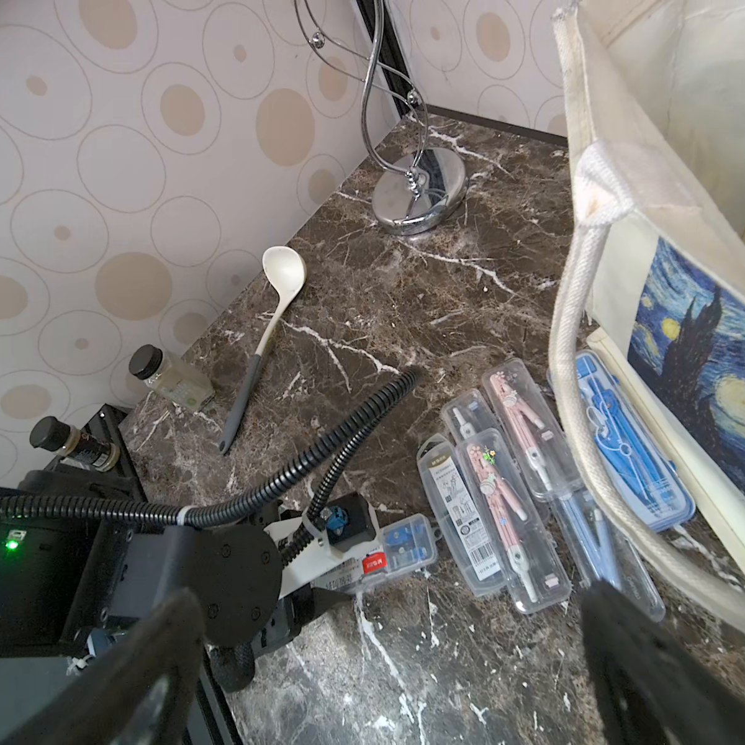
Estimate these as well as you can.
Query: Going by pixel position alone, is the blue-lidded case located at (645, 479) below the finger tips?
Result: No.
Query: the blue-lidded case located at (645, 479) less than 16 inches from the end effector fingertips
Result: Yes.
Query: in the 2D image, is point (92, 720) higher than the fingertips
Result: No.
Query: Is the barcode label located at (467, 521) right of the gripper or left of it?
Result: Right, judging by the image.
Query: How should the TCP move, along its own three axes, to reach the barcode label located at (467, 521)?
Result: You'd move 2.7 inches right, 7.5 inches down and 8.5 inches forward.
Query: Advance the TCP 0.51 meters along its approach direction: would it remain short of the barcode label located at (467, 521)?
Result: No.
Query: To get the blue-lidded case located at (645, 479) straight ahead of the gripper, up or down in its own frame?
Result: Go down.
